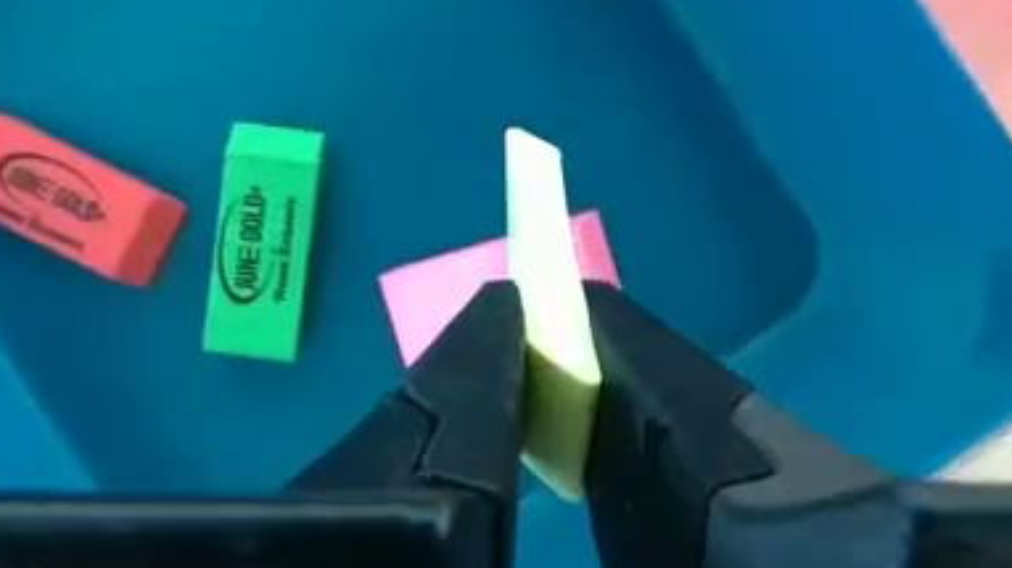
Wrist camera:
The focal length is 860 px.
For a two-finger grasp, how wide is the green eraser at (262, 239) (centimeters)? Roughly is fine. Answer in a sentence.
To grasp the green eraser at (262, 239), the gripper must open about 2 cm.

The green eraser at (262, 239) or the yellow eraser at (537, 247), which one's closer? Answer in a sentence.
Out of the yellow eraser at (537, 247) and the green eraser at (262, 239), closest to the camera is the yellow eraser.

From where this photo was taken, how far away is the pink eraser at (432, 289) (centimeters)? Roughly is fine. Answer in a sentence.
Looking through the camera, the pink eraser at (432, 289) is about 18 cm away.

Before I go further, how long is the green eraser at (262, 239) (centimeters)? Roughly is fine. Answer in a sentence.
The span of the green eraser at (262, 239) along its longest direction is 5 cm.

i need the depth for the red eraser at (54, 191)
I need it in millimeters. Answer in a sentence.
In this image, the depth of the red eraser at (54, 191) is roughly 179 mm.

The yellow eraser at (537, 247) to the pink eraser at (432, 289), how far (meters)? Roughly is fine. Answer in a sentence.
From the yellow eraser at (537, 247) to the pink eraser at (432, 289) it is 0.08 m.

